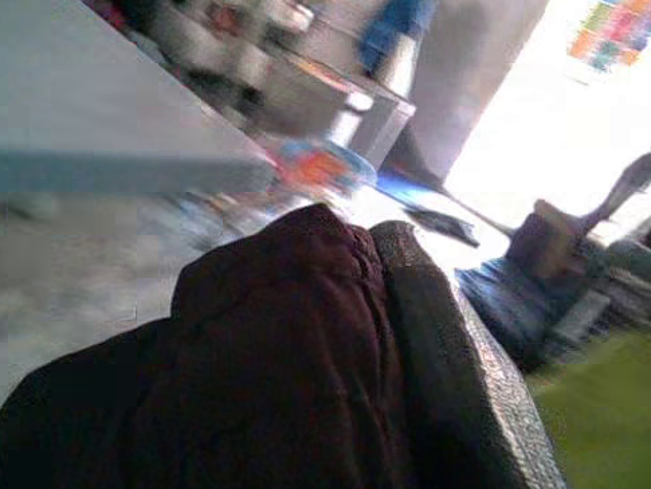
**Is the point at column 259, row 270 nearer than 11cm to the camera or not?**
yes

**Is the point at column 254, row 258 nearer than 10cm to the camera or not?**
yes

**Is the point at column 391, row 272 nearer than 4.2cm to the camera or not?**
no

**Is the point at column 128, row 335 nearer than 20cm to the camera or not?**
yes

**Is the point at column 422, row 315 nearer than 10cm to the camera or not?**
yes

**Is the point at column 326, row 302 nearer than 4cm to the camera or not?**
no

